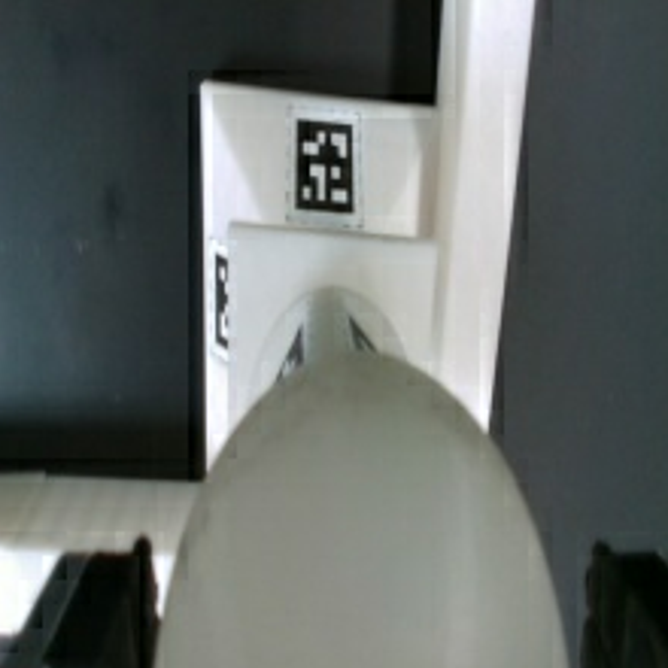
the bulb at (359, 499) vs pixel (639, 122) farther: pixel (639, 122)
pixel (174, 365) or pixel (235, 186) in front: pixel (235, 186)
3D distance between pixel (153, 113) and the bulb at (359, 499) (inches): 5.8
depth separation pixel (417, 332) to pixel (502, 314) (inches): 2.7
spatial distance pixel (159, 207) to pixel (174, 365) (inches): 1.4
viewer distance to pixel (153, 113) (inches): 6.9
